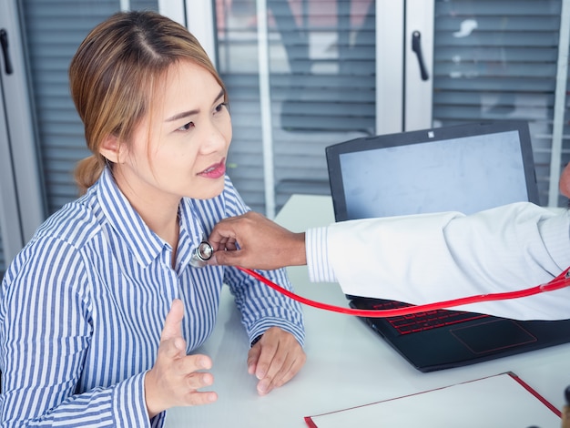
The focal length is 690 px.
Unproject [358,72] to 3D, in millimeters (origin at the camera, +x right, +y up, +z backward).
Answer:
(299, 578, -2811)

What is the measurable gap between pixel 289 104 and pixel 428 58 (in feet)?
2.04

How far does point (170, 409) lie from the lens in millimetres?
1060

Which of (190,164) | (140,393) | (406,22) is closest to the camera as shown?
(140,393)

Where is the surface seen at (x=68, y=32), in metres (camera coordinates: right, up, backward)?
(-0.93, 0.78, -2.96)

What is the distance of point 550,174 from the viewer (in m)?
2.77

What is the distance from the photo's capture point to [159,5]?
2777 mm

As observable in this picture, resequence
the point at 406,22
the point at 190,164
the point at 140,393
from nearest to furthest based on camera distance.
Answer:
the point at 140,393 < the point at 190,164 < the point at 406,22

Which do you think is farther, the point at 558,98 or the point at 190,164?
the point at 558,98

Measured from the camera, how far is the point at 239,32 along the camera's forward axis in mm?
2850

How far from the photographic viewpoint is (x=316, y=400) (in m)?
1.07

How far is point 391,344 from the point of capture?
1.20 metres

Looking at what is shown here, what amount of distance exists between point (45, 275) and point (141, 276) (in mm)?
182

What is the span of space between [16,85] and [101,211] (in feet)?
6.67

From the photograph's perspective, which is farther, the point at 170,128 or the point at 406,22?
the point at 406,22

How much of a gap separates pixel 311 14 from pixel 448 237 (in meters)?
1.81

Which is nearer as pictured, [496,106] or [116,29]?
[116,29]

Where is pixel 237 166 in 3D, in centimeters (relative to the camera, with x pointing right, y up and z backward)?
(-21, 21, -308)

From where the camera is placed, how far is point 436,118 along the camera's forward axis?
2791 mm

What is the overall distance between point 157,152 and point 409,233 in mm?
445

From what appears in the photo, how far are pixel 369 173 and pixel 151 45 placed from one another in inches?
21.3

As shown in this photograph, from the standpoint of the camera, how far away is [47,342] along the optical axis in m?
0.97

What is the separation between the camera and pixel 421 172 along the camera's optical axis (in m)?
1.49
